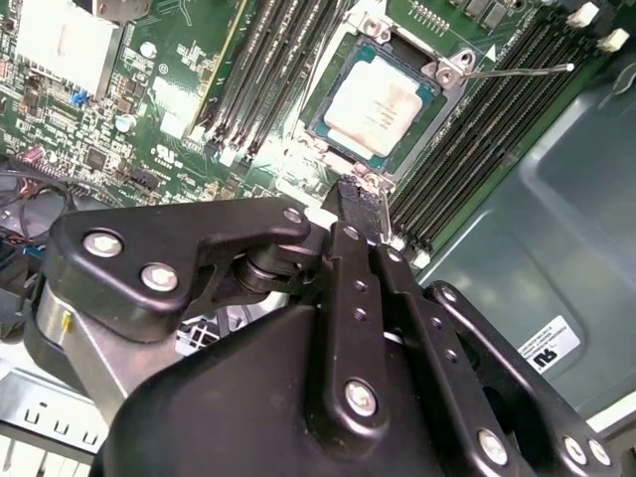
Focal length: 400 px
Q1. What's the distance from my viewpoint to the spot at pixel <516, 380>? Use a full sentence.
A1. The depth at the spot at pixel <516, 380> is 9.7 cm.

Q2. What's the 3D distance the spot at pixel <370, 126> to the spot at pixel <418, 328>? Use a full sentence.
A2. The spot at pixel <370, 126> and the spot at pixel <418, 328> sit about 15.1 cm from each other.

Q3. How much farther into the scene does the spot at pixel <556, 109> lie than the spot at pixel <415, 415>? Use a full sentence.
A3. Along the depth axis, the spot at pixel <556, 109> lies beyond the spot at pixel <415, 415> by 14.0 cm.

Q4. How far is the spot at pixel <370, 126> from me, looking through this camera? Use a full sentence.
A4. The spot at pixel <370, 126> appears at a camera distance of 21.7 cm.

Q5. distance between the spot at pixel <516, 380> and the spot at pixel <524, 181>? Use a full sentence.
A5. distance from the spot at pixel <516, 380> to the spot at pixel <524, 181> is roughly 15.8 cm

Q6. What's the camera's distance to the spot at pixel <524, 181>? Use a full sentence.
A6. Judging by eye, the spot at pixel <524, 181> is 22.2 cm from the camera.

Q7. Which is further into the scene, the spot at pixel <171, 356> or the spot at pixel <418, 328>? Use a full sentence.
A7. Of the spot at pixel <171, 356> and the spot at pixel <418, 328>, the more remote from the camera is the spot at pixel <418, 328>.

